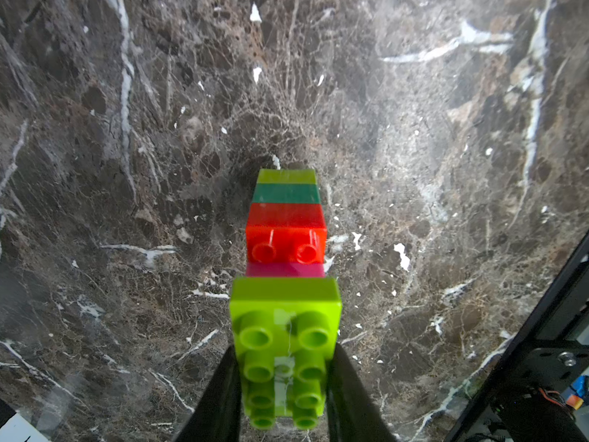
I want the one farther from the camera, the red block at pixel (x=285, y=236) or the surface at (x=95, y=20). Answer in a sentence.
Looking at the red block at pixel (x=285, y=236) and the surface at (x=95, y=20), the one further back is the surface at (x=95, y=20).
closer one? the surface at (x=17, y=179) / the surface at (x=41, y=283)
Answer in a sentence.
Checking the surface at (x=17, y=179) against the surface at (x=41, y=283), the one with less depth is the surface at (x=17, y=179).
The surface at (x=41, y=397) is how far from the camera? A rough figure will do. Answer in a sentence.
Along the camera's viewing axis, the surface at (x=41, y=397) is 14 inches out.
Work out how far the table at pixel (x=84, y=192) is from the camera's viewpoint. A rough figure will do. Answer in a sentence.
The table at pixel (x=84, y=192) appears at a camera distance of 8 inches.
